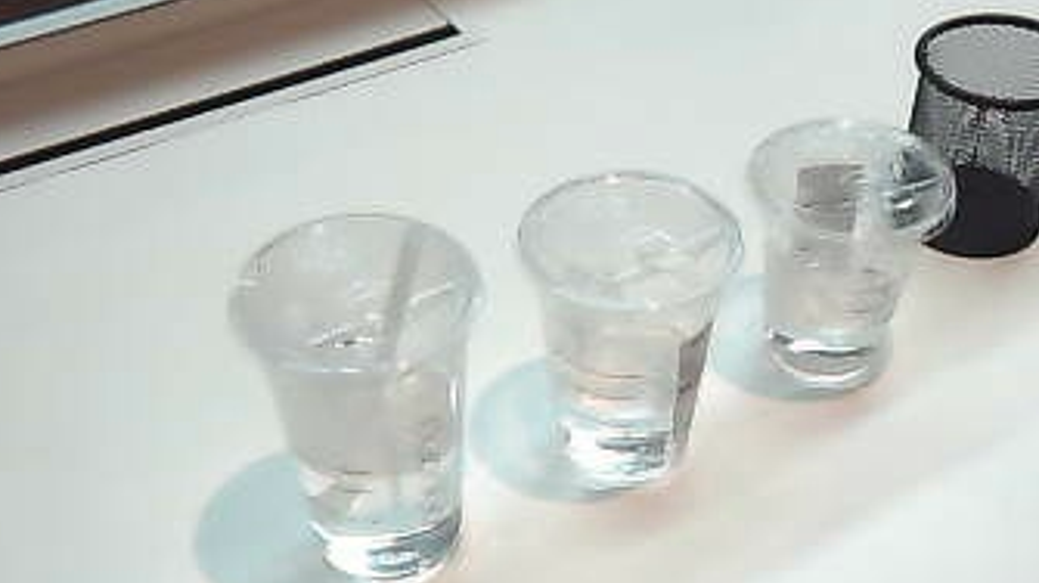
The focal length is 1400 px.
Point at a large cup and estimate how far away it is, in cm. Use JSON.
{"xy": [355, 302], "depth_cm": 54.0}
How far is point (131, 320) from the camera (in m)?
0.747
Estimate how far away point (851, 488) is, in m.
0.668
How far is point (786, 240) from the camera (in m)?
0.659
